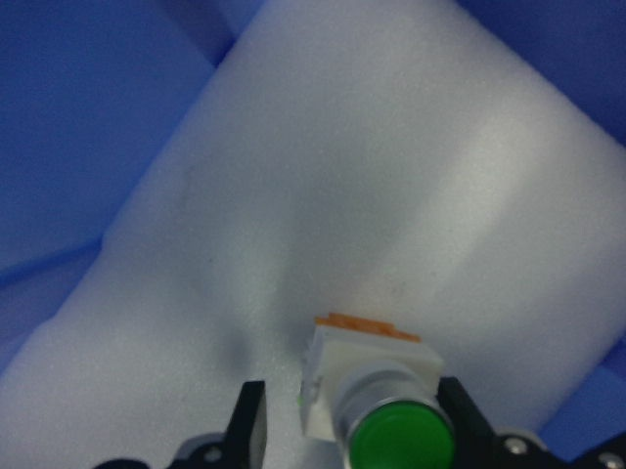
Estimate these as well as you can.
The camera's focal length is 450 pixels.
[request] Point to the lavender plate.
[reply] Not in frame.
